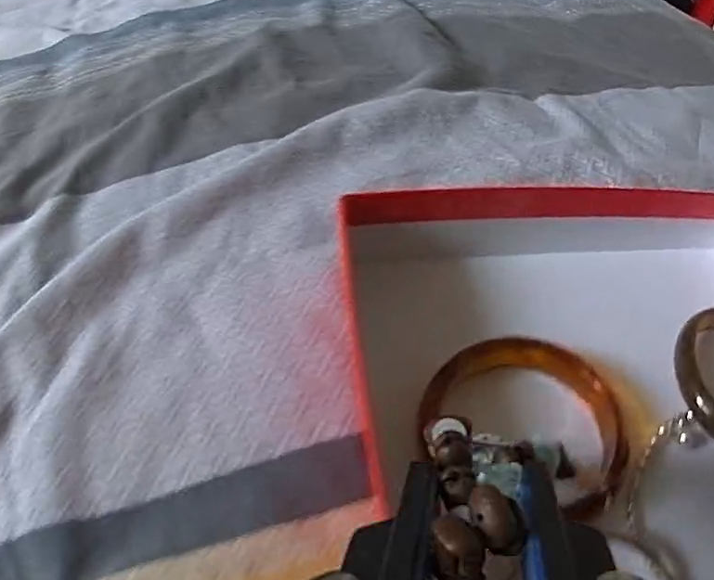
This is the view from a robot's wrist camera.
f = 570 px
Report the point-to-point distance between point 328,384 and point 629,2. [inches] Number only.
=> 22.6
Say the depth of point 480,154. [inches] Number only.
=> 11.4
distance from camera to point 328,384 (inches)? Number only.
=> 8.0
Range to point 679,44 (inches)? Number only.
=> 17.9
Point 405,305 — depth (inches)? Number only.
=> 8.8
